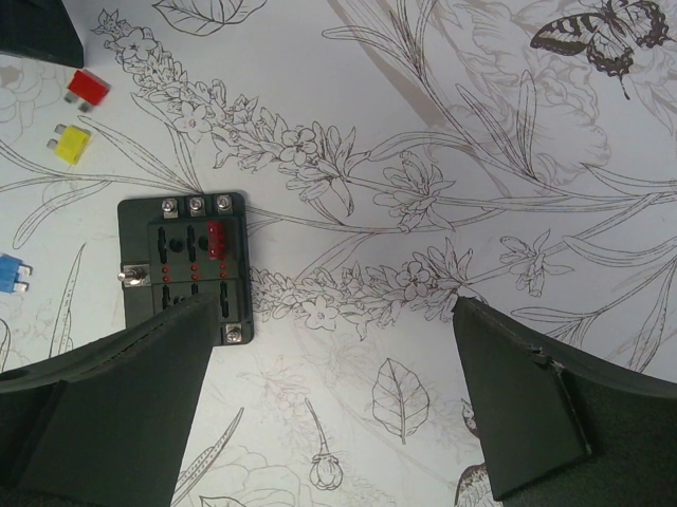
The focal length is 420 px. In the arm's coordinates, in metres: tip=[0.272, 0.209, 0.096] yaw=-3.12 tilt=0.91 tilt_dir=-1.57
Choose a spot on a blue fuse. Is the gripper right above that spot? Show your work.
Blue fuse: at (13, 269)
Spot straight below the gripper: (327, 291)
Offset right in the image ≈ -0.178 m
Offset up in the image ≈ 0.013 m
Image right, in the arm's axes = (cos(yaw), sin(yaw)) = (cos(-3.12), sin(-3.12)) = (-1.000, -0.022)
Image up, in the arm's axes = (-sin(yaw), cos(yaw)) = (0.022, -1.000)
Move = offset right · image right + offset up · image up = -0.178 · (-1.000, -0.022) + 0.013 · (0.022, -1.000) = (0.178, -0.009) m
Target = tip + move = (0.272, 0.209) + (0.178, -0.009) = (0.450, 0.200) m
Distance to move = √(0.178² + (-0.009)²) = 0.178 m
Lined up (within 0.02 m)? 0.178 ≥ 0.02, so no
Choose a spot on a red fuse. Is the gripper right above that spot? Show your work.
Red fuse: at (86, 87)
Spot straight below the gripper: (327, 291)
Offset right in the image ≈ -0.135 m
Offset up in the image ≈ 0.115 m
Image right, in the arm's axes = (cos(yaw), sin(yaw)) = (cos(-3.12), sin(-3.12)) = (-1.000, -0.022)
Image up, in the arm's axes = (-sin(yaw), cos(yaw)) = (0.022, -1.000)
Move = offset right · image right + offset up · image up = -0.135 · (-1.000, -0.022) + 0.115 · (0.022, -1.000) = (0.138, -0.112) m
Target = tip + move = (0.272, 0.209) + (0.138, -0.112) = (0.410, 0.097) m
Distance to move = √(0.138² + (-0.112)²) = 0.178 m
Lined up (within 0.02 m)? 0.178 ≥ 0.02, so no
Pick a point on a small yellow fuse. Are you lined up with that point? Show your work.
Small yellow fuse: at (74, 139)
Spot straight below the gripper: (327, 291)
Offset right in the image ≈ -0.142 m
Offset up in the image ≈ 0.086 m
Image right, in the arm's axes = (cos(yaw), sin(yaw)) = (cos(-3.12), sin(-3.12)) = (-1.000, -0.022)
Image up, in the arm's axes = (-sin(yaw), cos(yaw)) = (0.022, -1.000)
Move = offset right · image right + offset up · image up = -0.142 · (-1.000, -0.022) + 0.086 · (0.022, -1.000) = (0.144, -0.083) m
Target = tip + move = (0.272, 0.209) + (0.144, -0.083) = (0.416, 0.126) m
Distance to move = √(0.144² + (-0.083)²) = 0.166 m
Lined up (within 0.02 m)? 0.166 ≥ 0.02, so no
